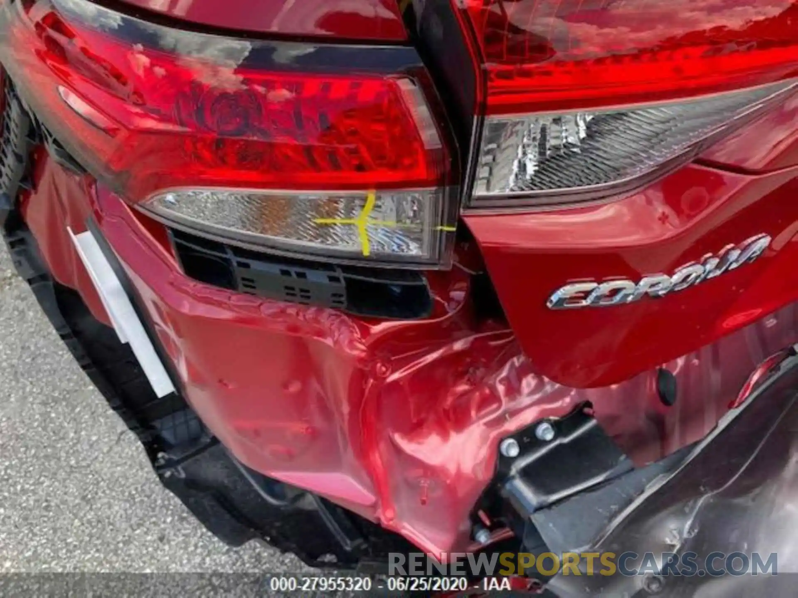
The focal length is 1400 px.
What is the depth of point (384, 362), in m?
1.19
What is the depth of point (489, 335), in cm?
124.3
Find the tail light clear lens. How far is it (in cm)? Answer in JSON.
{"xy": [598, 148], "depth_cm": 99.3}
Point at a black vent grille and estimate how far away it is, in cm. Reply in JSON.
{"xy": [305, 280], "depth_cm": 111.5}
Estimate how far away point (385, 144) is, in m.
1.00
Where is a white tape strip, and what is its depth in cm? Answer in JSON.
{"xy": [121, 311], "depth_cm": 128.2}
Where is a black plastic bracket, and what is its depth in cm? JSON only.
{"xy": [559, 462], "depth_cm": 123.8}
